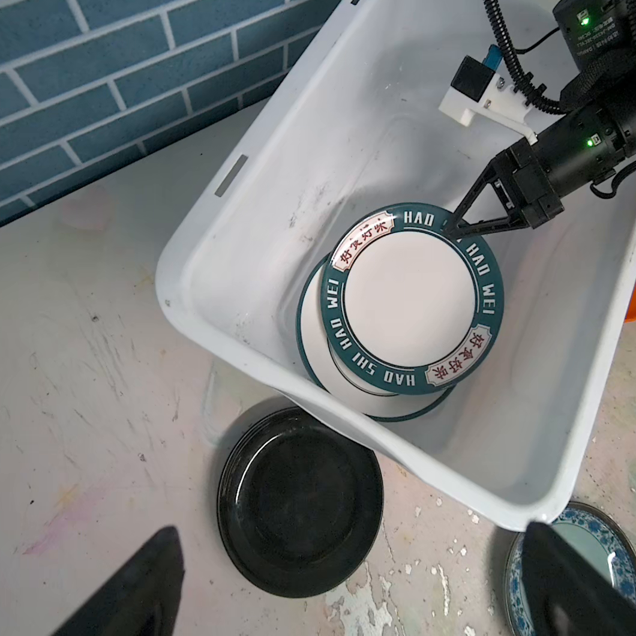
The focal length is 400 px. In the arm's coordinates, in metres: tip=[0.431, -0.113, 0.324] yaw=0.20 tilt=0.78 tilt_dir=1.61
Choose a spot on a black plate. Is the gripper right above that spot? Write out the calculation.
Black plate: at (299, 489)
Going straight down, the gripper lands at: (294, 469)
Error right in the image: about 0.006 m
Error up in the image: about -0.016 m
Image right, in the arm's axes = (cos(yaw), sin(yaw)) = (cos(0.20), sin(0.20)) = (0.980, 0.199)
Image up, in the arm's axes = (-sin(yaw), cos(yaw)) = (-0.199, 0.980)
Move = error right * image right + error up * image up = 0.006 * (0.980, 0.199) + (-0.016) * (-0.199, 0.980) = (0.009, -0.014) m
Target = tip + move = (0.431, -0.113) + (0.009, -0.014) = (0.440, -0.127) m
Distance to move = sqrt(0.009^2 + (-0.014)^2) = 0.017 m
Lined up (within 0.02 m)? 0.017 < 0.02, so yes
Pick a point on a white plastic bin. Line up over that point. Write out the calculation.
White plastic bin: at (351, 144)
Going straight down, the gripper lands at: (294, 469)
Error right in the image: about 0.051 m
Error up in the image: about 0.329 m
Image right, in the arm's axes = (cos(yaw), sin(yaw)) = (cos(0.20), sin(0.20)) = (0.980, 0.199)
Image up, in the arm's axes = (-sin(yaw), cos(yaw)) = (-0.199, 0.980)
Move = error right * image right + error up * image up = 0.051 * (0.980, 0.199) + 0.329 * (-0.199, 0.980) = (-0.015, 0.333) m
Target = tip + move = (0.431, -0.113) + (-0.015, 0.333) = (0.416, 0.220) m
Distance to move = sqrt((-0.015)^2 + 0.333^2) = 0.333 m
Already lined up (within 0.02 m)? 0.333 >= 0.02, so no
